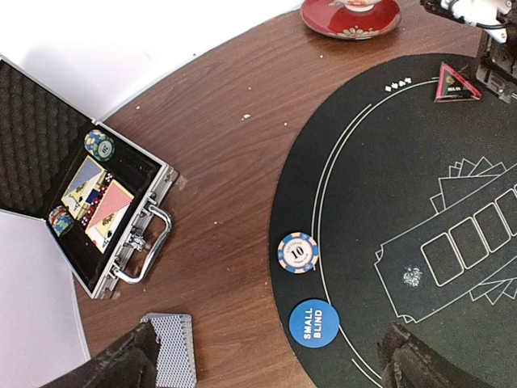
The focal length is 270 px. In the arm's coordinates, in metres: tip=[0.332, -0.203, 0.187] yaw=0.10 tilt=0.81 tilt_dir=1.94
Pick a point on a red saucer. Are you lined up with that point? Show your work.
Red saucer: pixel (356, 20)
Spot straight below the gripper: (314, 314)
Error right in the image ~ 0.100 m
Error up in the image ~ 0.397 m
Image right, in the arm's axes = (cos(yaw), sin(yaw)) = (cos(0.10), sin(0.10)) = (0.995, 0.100)
Image up, in the arm's axes = (-sin(yaw), cos(yaw)) = (-0.100, 0.995)
Move = error right * image right + error up * image up = 0.100 * (0.995, 0.100) + 0.397 * (-0.100, 0.995) = (0.060, 0.405) m
New position = tip + move = (0.332, -0.203) + (0.060, 0.405) = (0.392, 0.202) m
Distance to move = sqrt(0.060**2 + 0.405**2) = 0.409 m
Lined up (within 0.02 m)? 0.409 >= 0.02, so no
